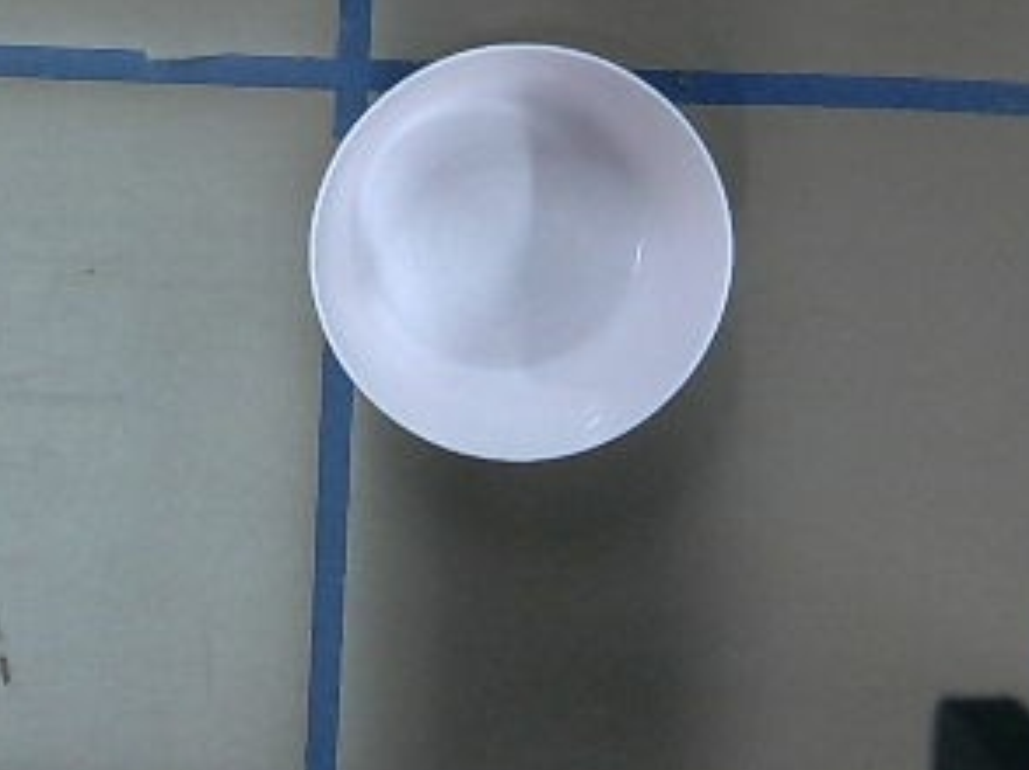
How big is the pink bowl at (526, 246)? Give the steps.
Real span ≈ 12.0 cm
Opposite edges: (309, 253), (733, 253)
Span in pixels = 733 - 309 = 424 px
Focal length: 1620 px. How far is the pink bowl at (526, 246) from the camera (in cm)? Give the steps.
Distance from the camera = focal length · real span / span in pixels = 1620 · 12.0 / 424 = 45.8 cm
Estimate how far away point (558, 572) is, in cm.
51.3
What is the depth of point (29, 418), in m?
0.510
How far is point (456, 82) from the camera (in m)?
0.476
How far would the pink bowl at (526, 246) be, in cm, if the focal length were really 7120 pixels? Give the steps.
Distance from the camera = focal length · real span / span in pixels = 7120 · 12.0 / 424 = 201.5 cm
